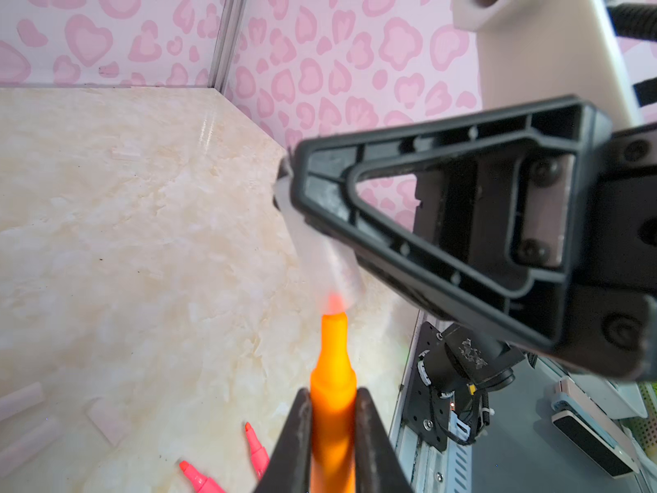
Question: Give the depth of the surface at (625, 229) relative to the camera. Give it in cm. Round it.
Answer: 7cm.

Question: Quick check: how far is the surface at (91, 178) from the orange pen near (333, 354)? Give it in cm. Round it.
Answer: The distance is about 46cm.

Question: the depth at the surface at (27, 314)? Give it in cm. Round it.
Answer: Around 26cm.

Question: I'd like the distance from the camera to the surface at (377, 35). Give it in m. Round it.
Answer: It's roughly 0.56m from the lens.

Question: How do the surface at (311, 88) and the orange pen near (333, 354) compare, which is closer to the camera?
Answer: Closer: the orange pen near (333, 354)

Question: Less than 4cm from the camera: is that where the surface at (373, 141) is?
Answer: no

